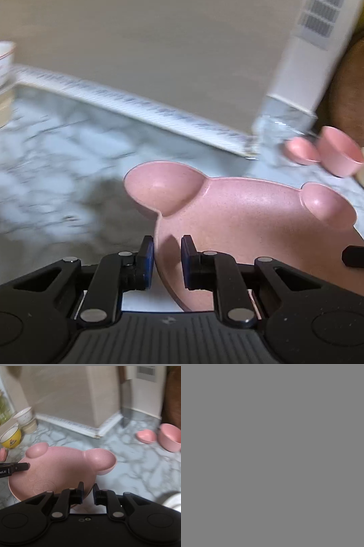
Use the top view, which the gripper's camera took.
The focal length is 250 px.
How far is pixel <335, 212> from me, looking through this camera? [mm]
The depth is 209mm.
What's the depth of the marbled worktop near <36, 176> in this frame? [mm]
Its depth is about 286mm.
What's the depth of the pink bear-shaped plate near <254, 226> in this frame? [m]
Looks like 0.206m.
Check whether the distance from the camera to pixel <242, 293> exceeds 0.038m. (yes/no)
yes
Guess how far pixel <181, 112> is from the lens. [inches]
The camera is 12.9in from pixel <181, 112>.
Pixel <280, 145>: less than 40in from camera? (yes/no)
yes
